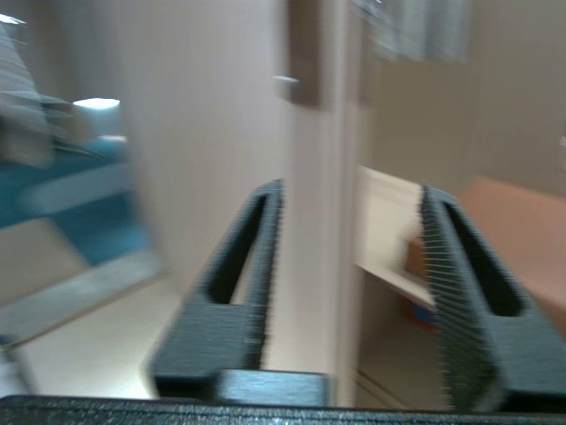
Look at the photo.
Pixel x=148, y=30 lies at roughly 837 mm from the camera.
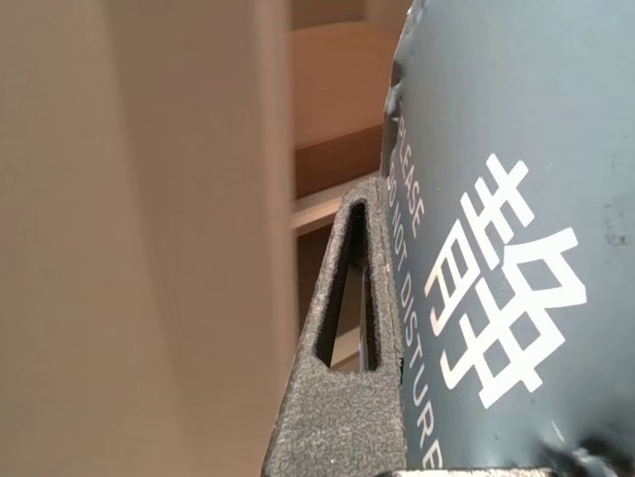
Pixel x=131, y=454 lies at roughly 535 mm from the camera.
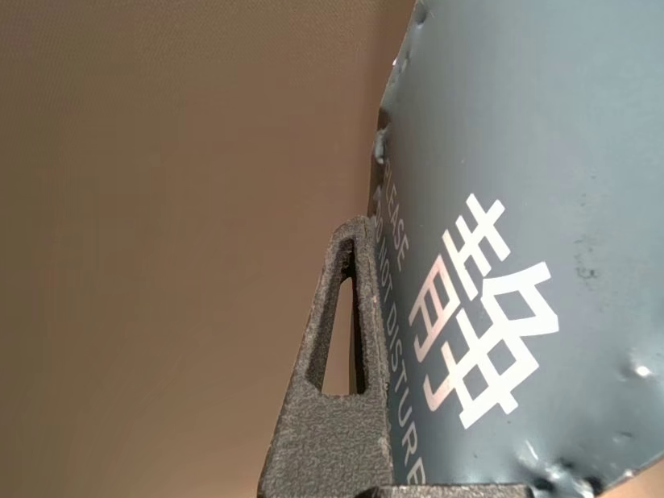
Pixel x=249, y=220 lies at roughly 368 mm from the camera.
